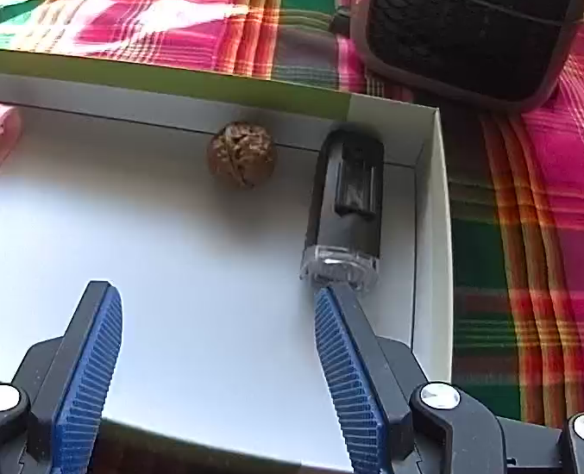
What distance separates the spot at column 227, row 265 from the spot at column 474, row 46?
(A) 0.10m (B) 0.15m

(B)

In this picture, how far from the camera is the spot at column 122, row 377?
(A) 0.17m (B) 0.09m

(A)

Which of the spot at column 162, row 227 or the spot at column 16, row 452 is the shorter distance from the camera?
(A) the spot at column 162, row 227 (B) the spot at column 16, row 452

(B)

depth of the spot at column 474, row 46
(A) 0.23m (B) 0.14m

(A)

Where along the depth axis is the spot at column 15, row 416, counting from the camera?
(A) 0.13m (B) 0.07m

(B)

